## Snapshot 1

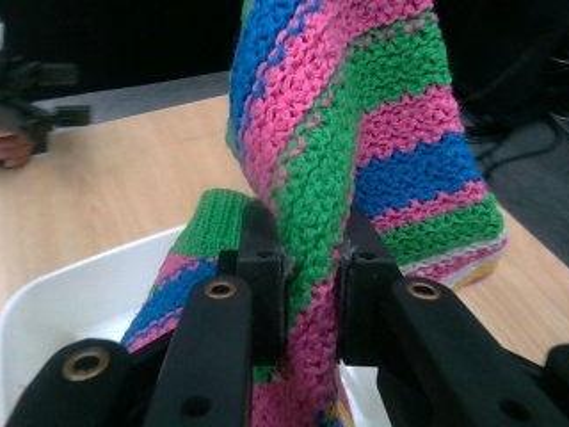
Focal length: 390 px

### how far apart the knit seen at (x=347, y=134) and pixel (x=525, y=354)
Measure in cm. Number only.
41.4

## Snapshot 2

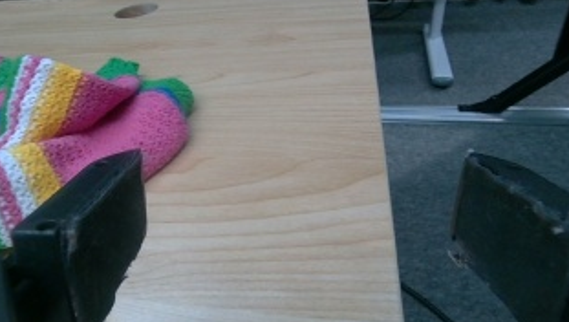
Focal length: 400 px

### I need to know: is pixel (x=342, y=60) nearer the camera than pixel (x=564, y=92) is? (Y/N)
Y

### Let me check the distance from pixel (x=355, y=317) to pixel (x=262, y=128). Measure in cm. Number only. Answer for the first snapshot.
4.7

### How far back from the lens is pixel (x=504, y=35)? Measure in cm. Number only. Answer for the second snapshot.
175.5

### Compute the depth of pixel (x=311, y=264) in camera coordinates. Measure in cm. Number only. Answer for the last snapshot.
16.1

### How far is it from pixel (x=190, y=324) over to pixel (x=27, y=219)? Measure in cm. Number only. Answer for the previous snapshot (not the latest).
45.8

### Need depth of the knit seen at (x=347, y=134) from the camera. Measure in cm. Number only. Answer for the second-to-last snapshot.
9.1

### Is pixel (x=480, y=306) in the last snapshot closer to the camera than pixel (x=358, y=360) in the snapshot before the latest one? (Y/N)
N

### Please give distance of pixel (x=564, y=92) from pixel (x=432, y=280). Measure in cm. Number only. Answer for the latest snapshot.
91.0

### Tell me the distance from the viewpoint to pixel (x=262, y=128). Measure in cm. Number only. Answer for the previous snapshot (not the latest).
9.0

